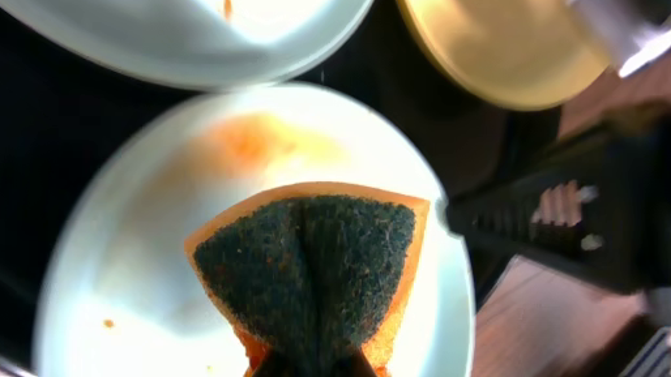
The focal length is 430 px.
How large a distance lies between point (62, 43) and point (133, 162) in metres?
0.044

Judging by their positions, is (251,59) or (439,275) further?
(439,275)

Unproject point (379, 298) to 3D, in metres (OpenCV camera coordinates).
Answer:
(0.012, 0.030, 0.117)

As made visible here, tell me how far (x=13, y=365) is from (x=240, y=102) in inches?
4.60

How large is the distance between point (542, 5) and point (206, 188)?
24.1 cm

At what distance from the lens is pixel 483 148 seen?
0.890 feet

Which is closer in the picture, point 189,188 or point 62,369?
point 62,369

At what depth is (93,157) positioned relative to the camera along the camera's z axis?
0.474 ft

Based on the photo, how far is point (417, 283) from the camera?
0.722ft

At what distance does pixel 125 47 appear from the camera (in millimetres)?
149

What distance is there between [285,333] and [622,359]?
0.400 m

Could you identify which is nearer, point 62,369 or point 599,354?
point 62,369

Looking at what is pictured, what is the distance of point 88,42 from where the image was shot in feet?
0.464

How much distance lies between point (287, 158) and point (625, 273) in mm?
143

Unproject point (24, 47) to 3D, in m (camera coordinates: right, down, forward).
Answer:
(-0.101, -0.046, 0.132)

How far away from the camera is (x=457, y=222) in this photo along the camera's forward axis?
209 millimetres

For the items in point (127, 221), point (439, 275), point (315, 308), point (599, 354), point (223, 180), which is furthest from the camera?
point (599, 354)

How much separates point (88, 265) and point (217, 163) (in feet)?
0.196

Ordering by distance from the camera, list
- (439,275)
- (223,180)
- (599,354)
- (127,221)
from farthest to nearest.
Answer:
(599,354)
(439,275)
(223,180)
(127,221)

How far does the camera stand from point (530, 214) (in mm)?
193

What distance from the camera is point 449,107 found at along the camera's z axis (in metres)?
0.252

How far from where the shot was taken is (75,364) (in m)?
0.137

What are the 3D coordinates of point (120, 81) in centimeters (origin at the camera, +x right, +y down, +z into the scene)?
(-7.8, -3.9, 15.0)
